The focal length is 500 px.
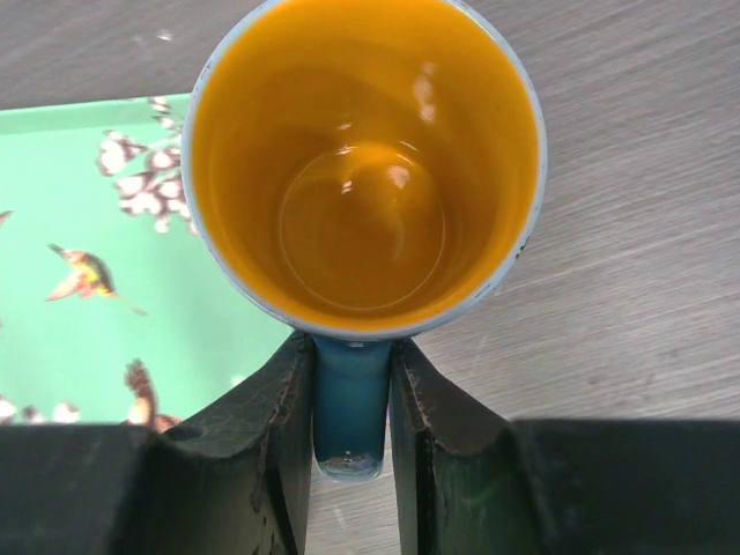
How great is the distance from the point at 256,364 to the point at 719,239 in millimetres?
276

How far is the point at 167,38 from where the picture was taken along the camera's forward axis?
12.46 inches

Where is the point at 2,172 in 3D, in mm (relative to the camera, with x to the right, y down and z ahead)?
(-254, -72, 339)

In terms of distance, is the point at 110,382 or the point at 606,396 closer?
the point at 606,396

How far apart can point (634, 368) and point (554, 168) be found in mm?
121

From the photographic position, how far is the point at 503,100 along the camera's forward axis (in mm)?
115

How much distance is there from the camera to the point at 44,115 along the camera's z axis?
1.072 ft

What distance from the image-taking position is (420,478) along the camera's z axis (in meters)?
0.073

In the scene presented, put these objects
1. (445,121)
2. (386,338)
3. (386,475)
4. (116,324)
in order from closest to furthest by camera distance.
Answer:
(386,338), (445,121), (386,475), (116,324)

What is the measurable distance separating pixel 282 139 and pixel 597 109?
20.9 cm

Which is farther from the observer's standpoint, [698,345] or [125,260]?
[125,260]

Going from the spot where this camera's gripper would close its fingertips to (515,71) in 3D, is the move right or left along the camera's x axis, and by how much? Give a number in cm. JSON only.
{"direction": "right", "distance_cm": 3.7}

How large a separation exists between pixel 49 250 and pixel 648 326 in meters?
0.382

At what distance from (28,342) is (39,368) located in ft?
0.064

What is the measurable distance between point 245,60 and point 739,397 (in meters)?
0.304

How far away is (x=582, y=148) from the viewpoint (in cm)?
27.9

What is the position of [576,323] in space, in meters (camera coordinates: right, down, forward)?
(0.118, 0.026, 0.286)

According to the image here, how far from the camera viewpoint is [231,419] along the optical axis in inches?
3.20

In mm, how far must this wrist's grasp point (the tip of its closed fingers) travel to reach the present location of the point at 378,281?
22

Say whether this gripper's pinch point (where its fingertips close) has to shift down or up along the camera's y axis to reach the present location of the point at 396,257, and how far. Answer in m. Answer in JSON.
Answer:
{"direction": "up", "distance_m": 0.026}

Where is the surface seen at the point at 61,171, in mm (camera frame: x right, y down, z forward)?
(-207, -71, 331)

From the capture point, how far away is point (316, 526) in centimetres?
32.2

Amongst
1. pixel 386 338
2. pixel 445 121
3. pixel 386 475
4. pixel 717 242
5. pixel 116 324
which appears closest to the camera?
pixel 386 338

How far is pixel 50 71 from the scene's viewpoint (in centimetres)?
33.2

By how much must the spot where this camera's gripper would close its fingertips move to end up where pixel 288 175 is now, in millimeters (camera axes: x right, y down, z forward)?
(-20, -51, 3)

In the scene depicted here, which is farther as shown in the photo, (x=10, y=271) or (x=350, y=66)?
(x=10, y=271)

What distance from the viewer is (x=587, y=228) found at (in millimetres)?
281
